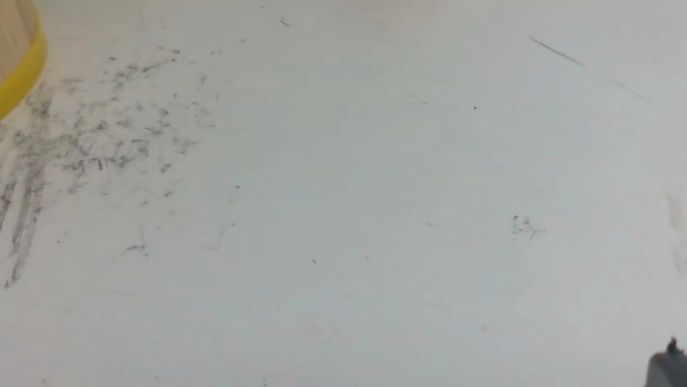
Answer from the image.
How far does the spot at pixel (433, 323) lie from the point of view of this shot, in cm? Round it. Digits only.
25
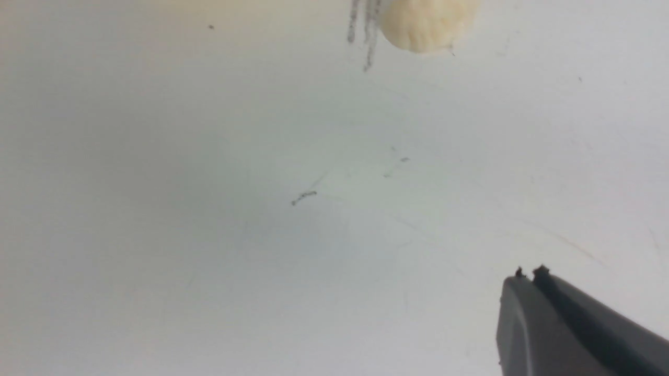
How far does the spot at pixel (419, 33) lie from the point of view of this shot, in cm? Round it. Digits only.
26
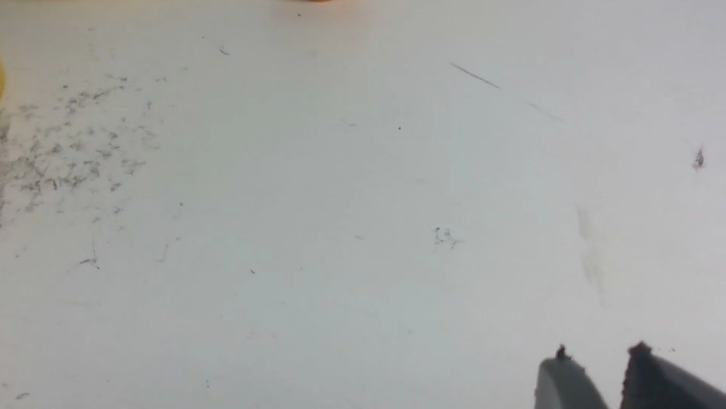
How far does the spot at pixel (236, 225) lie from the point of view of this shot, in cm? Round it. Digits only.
29
